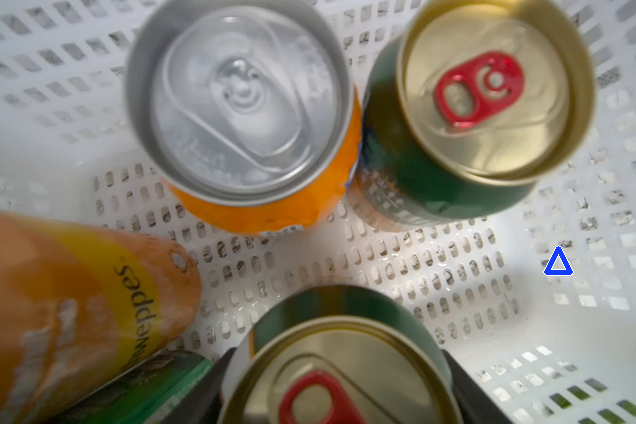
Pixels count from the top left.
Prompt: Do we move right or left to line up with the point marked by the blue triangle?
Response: Right

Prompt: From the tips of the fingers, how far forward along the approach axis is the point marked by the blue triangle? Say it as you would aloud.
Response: Seven centimetres

